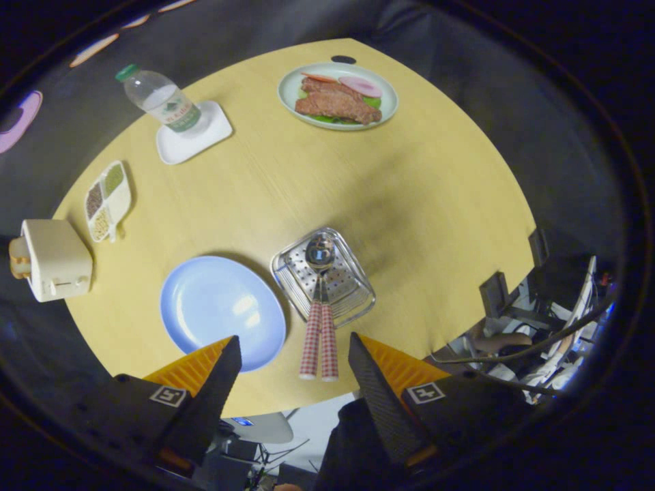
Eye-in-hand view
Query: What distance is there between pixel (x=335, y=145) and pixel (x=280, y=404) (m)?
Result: 0.528 m.
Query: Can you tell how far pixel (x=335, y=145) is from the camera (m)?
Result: 0.334 m.
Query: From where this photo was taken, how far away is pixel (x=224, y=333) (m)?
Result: 0.304 m.
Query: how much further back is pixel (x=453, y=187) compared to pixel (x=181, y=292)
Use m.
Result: 0.048 m.
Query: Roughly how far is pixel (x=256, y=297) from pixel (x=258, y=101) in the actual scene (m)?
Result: 0.404 m.
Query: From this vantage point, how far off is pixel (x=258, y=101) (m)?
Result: 0.323 m.
